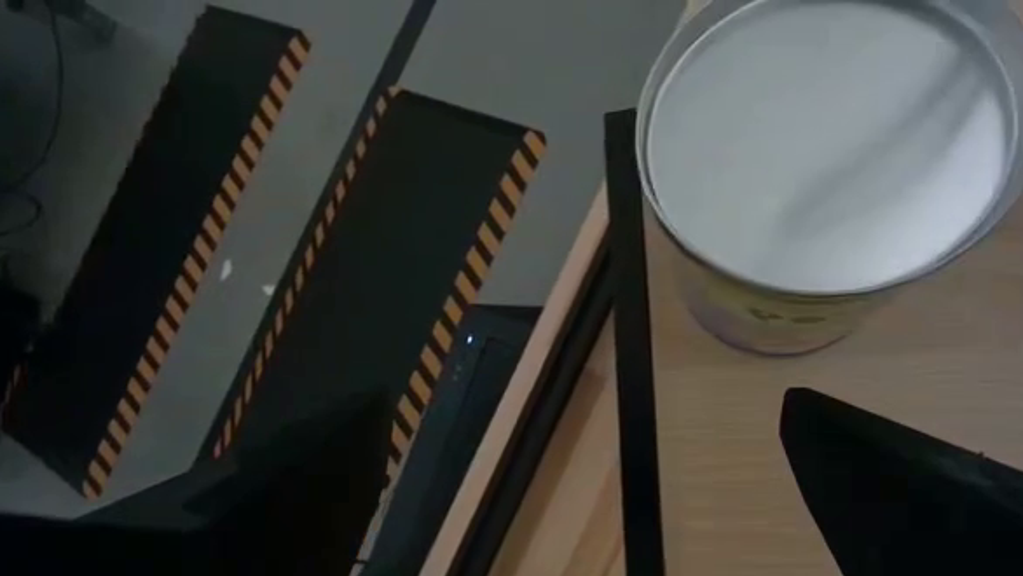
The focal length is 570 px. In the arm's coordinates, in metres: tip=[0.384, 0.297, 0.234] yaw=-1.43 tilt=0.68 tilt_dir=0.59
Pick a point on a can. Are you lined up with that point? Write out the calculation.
Can: at (842, 116)
Spot straight below the gripper: (670, 438)
Offset right in the picture: about 0.048 m
Offset up in the picture: about 0.051 m
Picture right, in the arm's axes = (cos(yaw), sin(yaw)) = (cos(-1.43), sin(-1.43)) = (0.140, -0.990)
Picture up, in the arm's axes = (-sin(yaw), cos(yaw)) = (0.990, 0.140)
Move = offset right * picture right + offset up * picture up = 0.048 * (0.140, -0.990) + 0.051 * (0.990, 0.140) = (0.057, -0.040) m
Goal = tip + move = (0.384, 0.297) + (0.057, -0.040) = (0.441, 0.257) m
Length of the move = sqrt(0.057^2 + (-0.040)^2) = 0.070 m
Lined up (within 0.02 m)? 0.070 >= 0.02, so no
